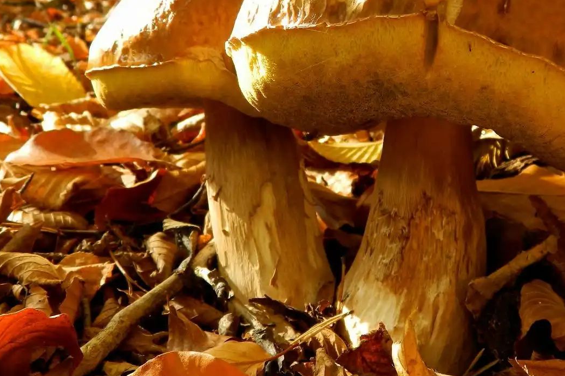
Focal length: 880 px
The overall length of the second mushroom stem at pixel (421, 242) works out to 0.079 metres.
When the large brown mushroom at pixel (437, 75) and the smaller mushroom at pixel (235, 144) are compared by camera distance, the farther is the smaller mushroom.
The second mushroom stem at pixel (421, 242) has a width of 0.039 metres.
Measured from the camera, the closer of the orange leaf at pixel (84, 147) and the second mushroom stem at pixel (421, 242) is the second mushroom stem.
